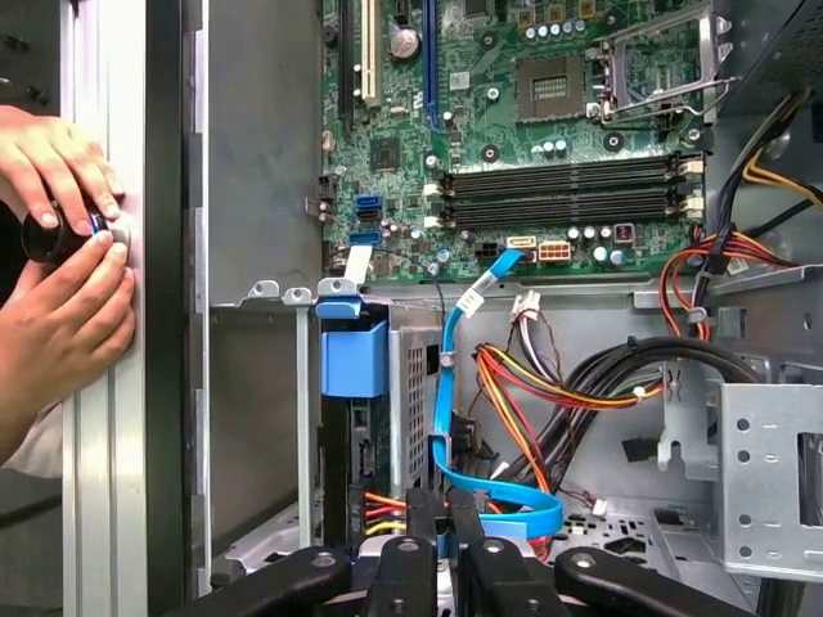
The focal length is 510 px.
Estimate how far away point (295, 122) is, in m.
0.34
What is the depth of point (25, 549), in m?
1.24
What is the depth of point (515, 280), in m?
0.33
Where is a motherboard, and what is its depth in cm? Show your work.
Pixel: (493, 127)
Edge pixels: (323, 140), (700, 140)
Size in pixels = 700 - 323 = 377 px
Physical size ≈ 24.1 cm
Distance = focal length · physical size / size in pixels = 510 · 24.1 / 377 = 32.6 cm
